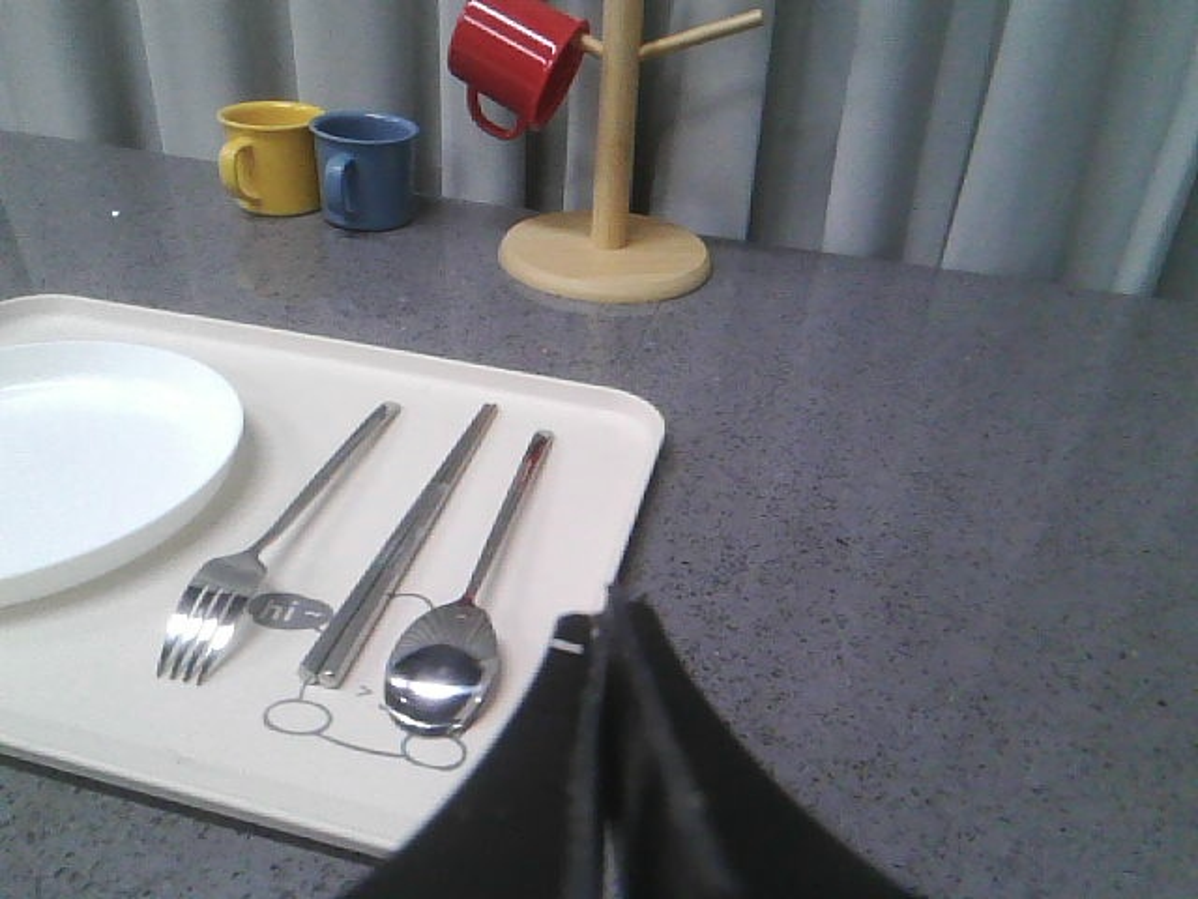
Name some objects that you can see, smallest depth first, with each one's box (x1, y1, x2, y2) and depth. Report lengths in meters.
1. white tray: [0, 294, 665, 856]; 0.305 m
2. silver spoon: [384, 431, 552, 736]; 0.313 m
3. silver fork: [157, 403, 399, 685]; 0.324 m
4. white plate: [0, 341, 243, 607]; 0.415 m
5. red mug: [447, 0, 590, 140]; 0.575 m
6. wooden mug rack: [500, 0, 764, 303]; 0.637 m
7. blue mug: [309, 111, 419, 230]; 0.644 m
8. yellow mug: [217, 101, 324, 215]; 0.665 m

